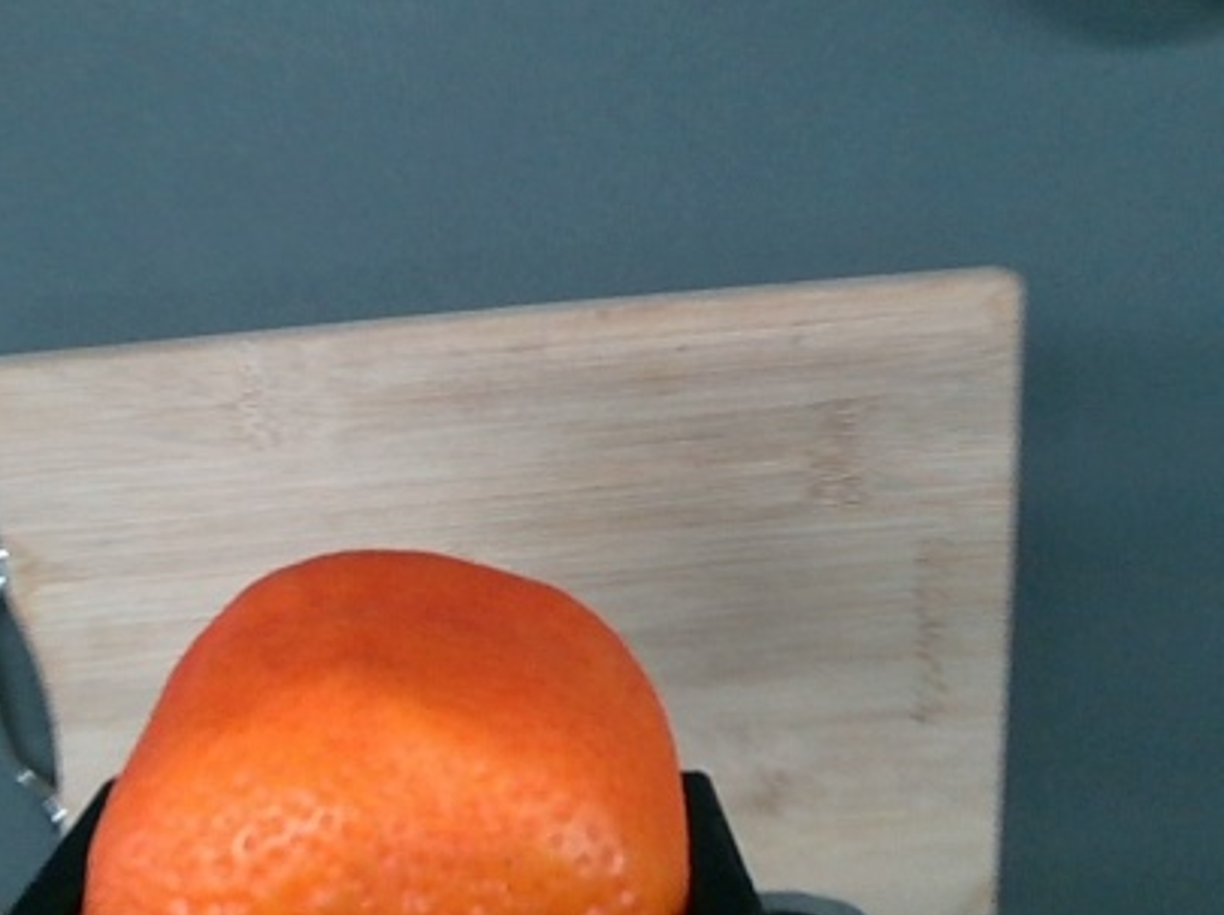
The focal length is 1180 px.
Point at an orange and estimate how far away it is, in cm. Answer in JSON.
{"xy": [391, 871], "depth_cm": 10.9}
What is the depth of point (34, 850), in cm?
42.9
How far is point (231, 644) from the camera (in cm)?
13.1
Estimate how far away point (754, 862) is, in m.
0.416
